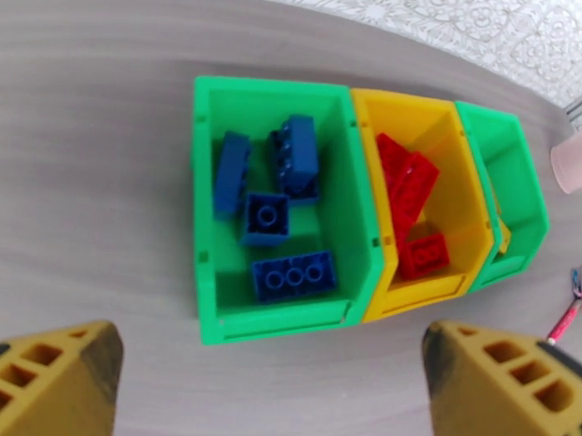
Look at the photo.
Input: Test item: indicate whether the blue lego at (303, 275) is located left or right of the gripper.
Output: Right.
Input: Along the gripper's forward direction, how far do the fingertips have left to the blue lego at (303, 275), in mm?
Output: 139mm.
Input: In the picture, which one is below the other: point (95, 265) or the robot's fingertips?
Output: The robot's fingertips.
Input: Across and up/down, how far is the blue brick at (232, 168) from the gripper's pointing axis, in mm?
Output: Left 25mm, down 29mm.
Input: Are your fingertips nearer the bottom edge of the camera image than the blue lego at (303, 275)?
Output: Yes.
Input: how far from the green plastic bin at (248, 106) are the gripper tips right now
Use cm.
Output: 19.9cm.
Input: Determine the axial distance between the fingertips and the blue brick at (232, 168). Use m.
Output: 0.180m.
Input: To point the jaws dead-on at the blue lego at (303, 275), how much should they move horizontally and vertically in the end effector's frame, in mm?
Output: Right 29mm, down 100mm.
